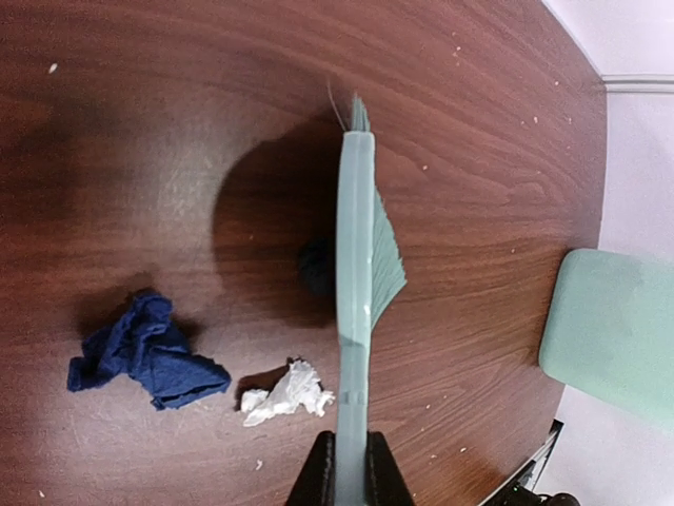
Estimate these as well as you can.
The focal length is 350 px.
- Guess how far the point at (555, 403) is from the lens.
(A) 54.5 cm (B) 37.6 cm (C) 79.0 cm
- (A)
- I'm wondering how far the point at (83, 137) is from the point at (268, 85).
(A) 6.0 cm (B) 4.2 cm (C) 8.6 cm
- (C)
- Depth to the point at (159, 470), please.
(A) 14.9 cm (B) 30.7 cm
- (A)
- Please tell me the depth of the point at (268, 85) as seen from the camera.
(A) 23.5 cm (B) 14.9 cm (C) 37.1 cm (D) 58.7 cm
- (B)
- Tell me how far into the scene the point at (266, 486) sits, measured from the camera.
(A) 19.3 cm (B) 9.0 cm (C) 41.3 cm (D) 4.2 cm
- (A)
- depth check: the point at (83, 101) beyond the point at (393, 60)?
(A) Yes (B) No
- (B)
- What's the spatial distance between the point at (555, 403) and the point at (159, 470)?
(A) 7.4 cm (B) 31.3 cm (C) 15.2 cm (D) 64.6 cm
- (D)
